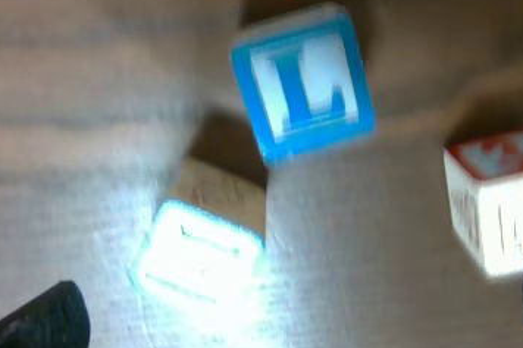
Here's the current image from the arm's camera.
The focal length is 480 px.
If a person has spotted the block located at (296, 53), is looking leftward in the picture the right advice for finding the blue-edged cube located at (202, 253)?
yes

Would the blue-edged cube located at (202, 253) have to shift right in the image to move horizontally toward the block located at (296, 53)?
yes

